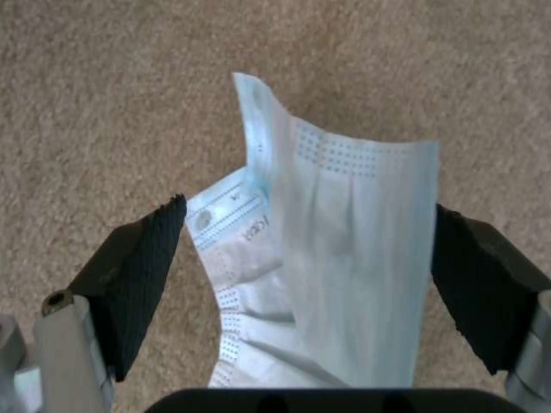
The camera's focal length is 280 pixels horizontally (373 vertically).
Q: Range to the spot at pixel (327, 124)? (in meters)
A: 0.136
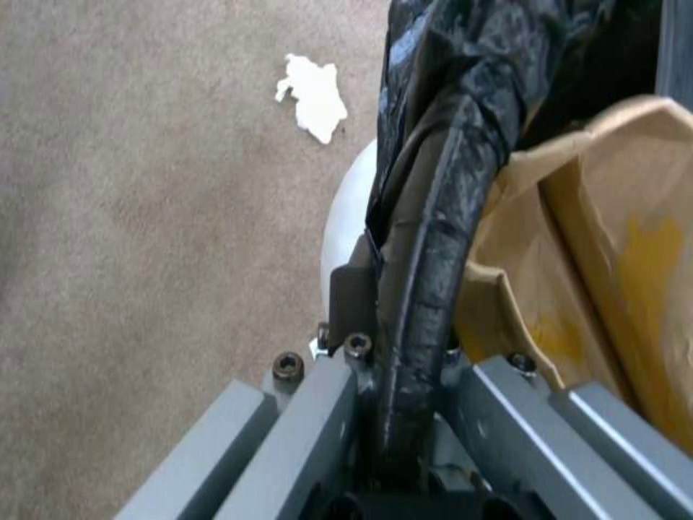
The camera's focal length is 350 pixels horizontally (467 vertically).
Q: Range to the white tissue @ (311, 95)? (in meters)
A: 0.524
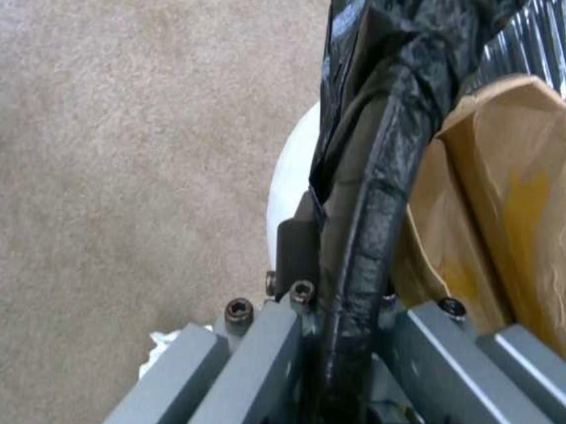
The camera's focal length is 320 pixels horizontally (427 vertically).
Q: Range to the spot at pixel (119, 122)? (in meters)
A: 0.470
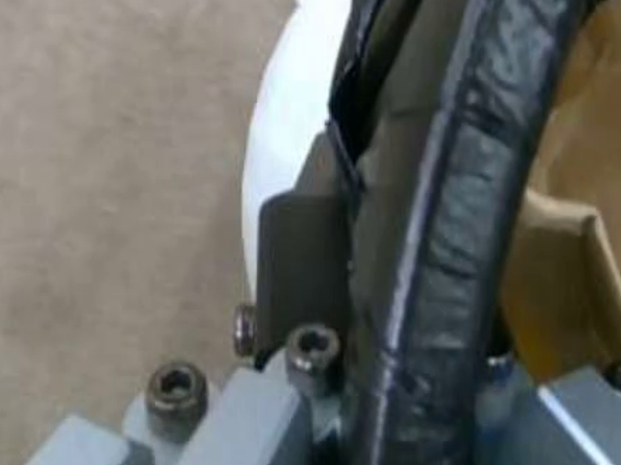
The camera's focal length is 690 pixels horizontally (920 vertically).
Q: Range to the spot at pixel (295, 259)? (in meters)
A: 0.112
